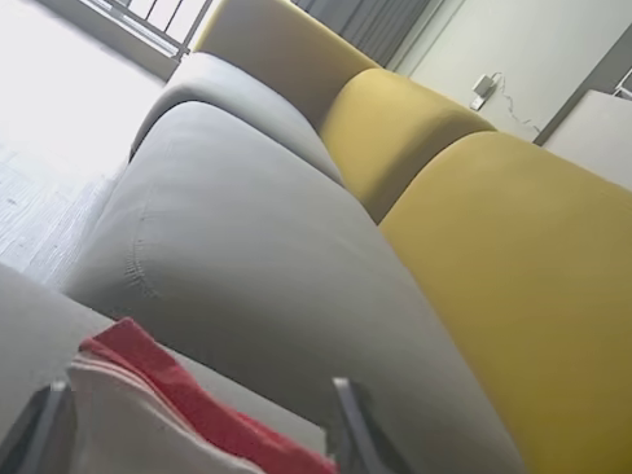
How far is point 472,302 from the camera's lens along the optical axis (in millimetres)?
1172

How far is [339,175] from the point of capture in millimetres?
1960

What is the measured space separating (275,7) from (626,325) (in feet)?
7.568

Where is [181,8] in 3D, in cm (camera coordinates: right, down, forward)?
(-78.5, -131.6, 384.3)

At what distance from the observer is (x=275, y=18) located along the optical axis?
2841 millimetres

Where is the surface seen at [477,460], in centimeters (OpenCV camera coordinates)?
(18.2, 25.2, 72.6)

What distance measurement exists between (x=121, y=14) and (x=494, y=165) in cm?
297.4

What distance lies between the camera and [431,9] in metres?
3.662

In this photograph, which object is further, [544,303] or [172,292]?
[544,303]

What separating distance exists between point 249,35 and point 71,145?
119.9 centimetres

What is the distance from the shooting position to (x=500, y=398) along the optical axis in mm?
955

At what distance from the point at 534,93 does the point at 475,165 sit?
795 mm

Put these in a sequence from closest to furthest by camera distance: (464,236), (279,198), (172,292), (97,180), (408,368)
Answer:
(172,292) < (408,368) < (279,198) < (464,236) < (97,180)

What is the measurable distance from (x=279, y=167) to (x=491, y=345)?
535 mm

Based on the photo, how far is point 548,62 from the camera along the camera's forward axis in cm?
221.5

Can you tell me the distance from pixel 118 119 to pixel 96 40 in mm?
1321

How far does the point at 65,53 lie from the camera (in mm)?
2837

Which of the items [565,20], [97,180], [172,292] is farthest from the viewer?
[565,20]

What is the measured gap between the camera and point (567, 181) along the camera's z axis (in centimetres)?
123.7

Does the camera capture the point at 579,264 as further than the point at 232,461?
Yes

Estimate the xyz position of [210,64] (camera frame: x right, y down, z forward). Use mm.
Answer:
(-385, -617, 2378)

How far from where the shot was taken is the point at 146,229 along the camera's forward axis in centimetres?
68.9
